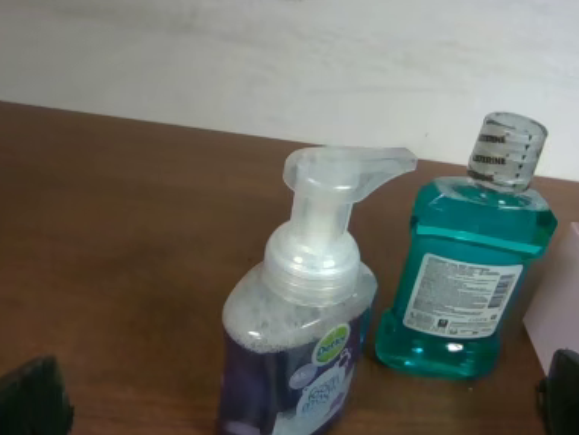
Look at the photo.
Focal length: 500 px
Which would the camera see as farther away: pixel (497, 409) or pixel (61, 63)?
Pixel (61, 63) is the more distant one.
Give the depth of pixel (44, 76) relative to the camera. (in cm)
60.7 centimetres or so.
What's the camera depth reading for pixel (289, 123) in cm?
61.2 centimetres, roughly.
